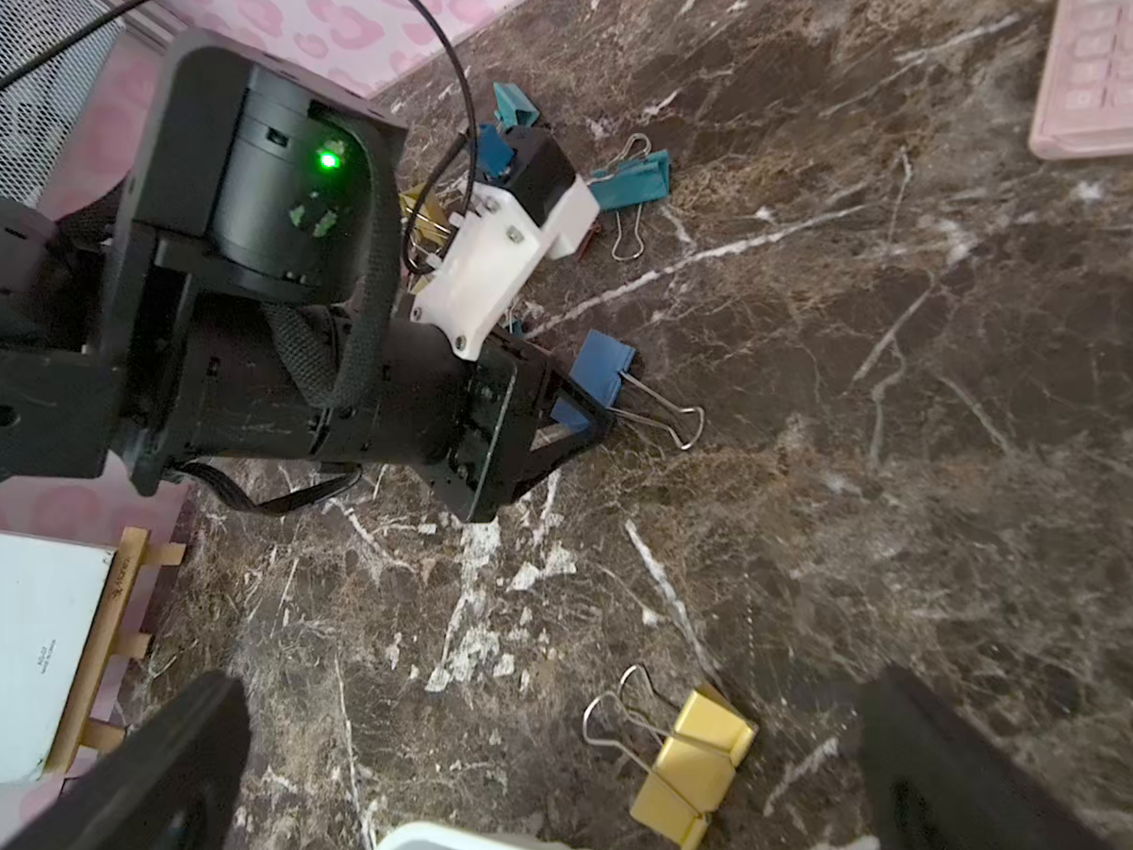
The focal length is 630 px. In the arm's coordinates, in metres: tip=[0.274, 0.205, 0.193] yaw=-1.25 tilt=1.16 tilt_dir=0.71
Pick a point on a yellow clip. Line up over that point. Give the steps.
Yellow clip: at (691, 758)
Going straight down, the gripper lands at: (899, 745)
Error right in the image ≈ -0.069 m
Error up in the image ≈ -0.004 m
Image right, in the arm's axes = (cos(yaw), sin(yaw)) = (cos(-1.25), sin(-1.25)) = (0.315, -0.949)
Image up, in the arm's axes = (-sin(yaw), cos(yaw)) = (0.949, 0.315)
Move = error right * image right + error up * image up = -0.069 * (0.315, -0.949) + (-0.004) * (0.949, 0.315) = (-0.026, 0.064) m
Target = tip + move = (0.274, 0.205) + (-0.026, 0.064) = (0.248, 0.269) m
Length of the move = sqrt((-0.026)^2 + 0.064^2) = 0.069 m
Lined up before the move (within 0.02 m)? 0.069 >= 0.02, so no
